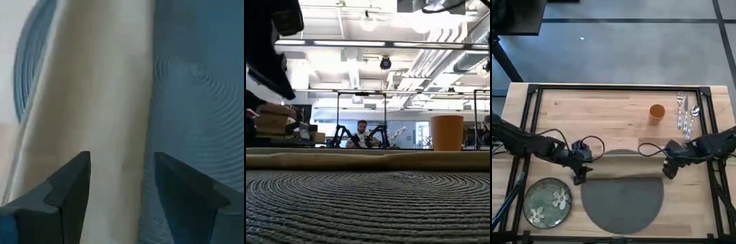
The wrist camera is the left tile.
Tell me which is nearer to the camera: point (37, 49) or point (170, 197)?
point (170, 197)

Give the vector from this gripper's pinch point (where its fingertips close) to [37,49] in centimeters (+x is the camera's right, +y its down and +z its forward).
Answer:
(-8.6, -9.4, 10.9)

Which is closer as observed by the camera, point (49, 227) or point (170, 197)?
point (49, 227)

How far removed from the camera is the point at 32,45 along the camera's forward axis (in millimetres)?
220

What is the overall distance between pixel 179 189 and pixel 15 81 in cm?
18.9

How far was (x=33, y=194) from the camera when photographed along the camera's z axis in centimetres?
6.1

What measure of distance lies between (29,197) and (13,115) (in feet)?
0.524

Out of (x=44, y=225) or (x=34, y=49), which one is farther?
(x=34, y=49)

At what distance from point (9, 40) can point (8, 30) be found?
0.043 ft

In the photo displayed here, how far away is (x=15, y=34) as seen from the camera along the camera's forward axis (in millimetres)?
224

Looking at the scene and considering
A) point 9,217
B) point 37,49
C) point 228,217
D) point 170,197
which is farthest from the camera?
point 37,49

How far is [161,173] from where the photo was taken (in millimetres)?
95

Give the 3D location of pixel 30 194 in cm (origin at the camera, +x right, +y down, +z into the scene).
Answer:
(-2.7, 2.1, 6.1)

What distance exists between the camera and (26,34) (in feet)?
0.736

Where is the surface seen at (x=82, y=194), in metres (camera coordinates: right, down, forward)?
(-0.015, 0.028, 0.083)

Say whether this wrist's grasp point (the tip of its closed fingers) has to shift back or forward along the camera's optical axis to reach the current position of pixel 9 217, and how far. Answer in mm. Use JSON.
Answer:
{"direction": "back", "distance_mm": 77}

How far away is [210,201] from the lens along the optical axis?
0.208 feet

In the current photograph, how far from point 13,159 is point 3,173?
14 mm

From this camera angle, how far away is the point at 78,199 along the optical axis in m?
0.076

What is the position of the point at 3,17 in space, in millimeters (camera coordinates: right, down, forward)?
(-130, -114, 227)

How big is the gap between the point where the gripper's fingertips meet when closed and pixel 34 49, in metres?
0.170

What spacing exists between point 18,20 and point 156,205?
0.764 feet

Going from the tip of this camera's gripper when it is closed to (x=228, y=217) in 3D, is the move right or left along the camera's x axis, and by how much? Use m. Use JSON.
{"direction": "right", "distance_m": 0.026}

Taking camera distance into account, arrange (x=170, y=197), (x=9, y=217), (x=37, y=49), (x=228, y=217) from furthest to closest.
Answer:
(x=37, y=49) → (x=170, y=197) → (x=228, y=217) → (x=9, y=217)

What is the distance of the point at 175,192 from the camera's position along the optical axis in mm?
83

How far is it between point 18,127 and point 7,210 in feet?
0.592

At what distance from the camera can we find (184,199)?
0.076m
